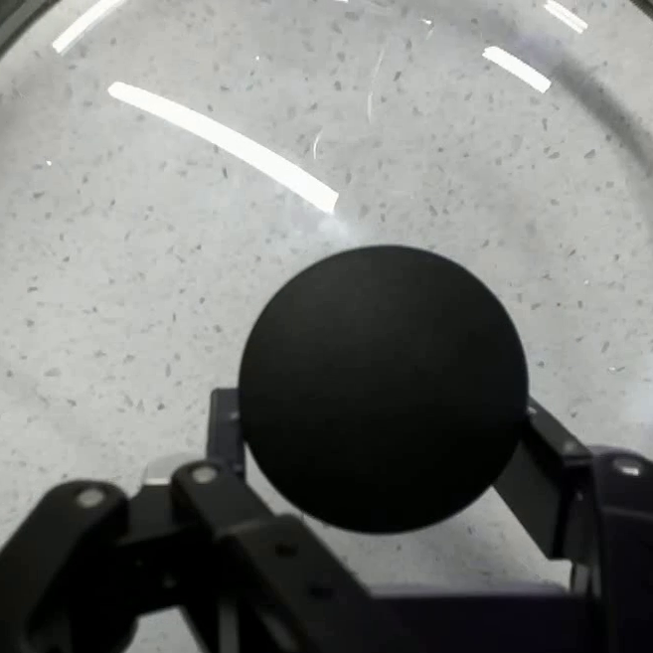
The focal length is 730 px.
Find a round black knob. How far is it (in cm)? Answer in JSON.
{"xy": [384, 366], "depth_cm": 14.7}
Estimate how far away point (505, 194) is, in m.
0.25
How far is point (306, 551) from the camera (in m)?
0.09
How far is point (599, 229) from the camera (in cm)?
25.0
